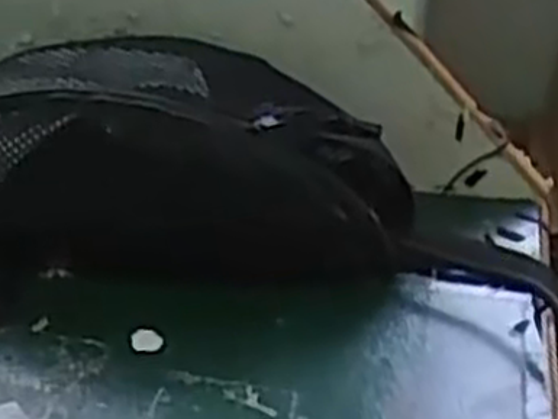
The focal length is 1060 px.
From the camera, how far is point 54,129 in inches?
19.32

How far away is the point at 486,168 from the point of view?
1.967 ft

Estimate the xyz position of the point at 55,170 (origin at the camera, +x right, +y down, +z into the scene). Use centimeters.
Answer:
(-10.5, -1.9, 49.2)

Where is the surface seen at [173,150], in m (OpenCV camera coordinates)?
(-0.049, -0.028, 0.491)

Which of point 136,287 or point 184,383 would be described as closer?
point 184,383

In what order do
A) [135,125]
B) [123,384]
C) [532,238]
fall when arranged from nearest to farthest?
1. [123,384]
2. [135,125]
3. [532,238]

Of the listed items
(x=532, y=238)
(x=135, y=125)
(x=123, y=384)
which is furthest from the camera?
(x=532, y=238)

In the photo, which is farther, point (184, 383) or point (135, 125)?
point (135, 125)

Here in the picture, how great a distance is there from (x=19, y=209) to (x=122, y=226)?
5.1 centimetres

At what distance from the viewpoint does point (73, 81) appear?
51.3 cm

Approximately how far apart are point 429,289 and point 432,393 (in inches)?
3.42

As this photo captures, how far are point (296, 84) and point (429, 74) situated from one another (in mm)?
72

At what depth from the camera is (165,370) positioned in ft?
1.48

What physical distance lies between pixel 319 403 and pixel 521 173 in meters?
0.22

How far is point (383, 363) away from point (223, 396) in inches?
2.87

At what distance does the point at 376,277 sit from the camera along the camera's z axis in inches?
20.87

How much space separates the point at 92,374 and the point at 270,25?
23.2 cm

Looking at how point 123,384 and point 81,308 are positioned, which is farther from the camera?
point 81,308

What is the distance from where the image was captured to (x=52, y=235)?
50.5 centimetres

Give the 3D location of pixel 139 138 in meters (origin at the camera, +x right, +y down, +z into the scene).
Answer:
(-0.065, -0.033, 0.491)

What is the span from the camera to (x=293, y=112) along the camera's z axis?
52.5cm

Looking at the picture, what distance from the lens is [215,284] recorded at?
1.708 feet

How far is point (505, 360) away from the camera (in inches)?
18.52
